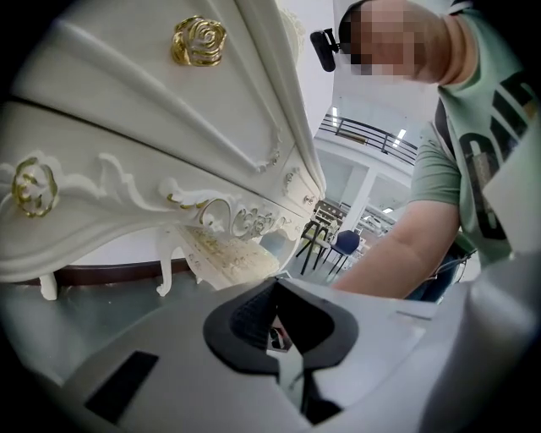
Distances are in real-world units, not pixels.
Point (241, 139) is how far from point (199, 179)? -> 0.057 m
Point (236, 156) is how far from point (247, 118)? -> 0.039 m
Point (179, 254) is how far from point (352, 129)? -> 4.189 m
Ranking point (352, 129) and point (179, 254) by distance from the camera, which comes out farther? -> point (352, 129)
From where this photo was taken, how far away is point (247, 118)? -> 0.105 m
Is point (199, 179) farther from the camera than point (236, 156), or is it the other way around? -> point (236, 156)
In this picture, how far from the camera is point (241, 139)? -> 0.115 m
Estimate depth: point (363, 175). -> 2.913 m
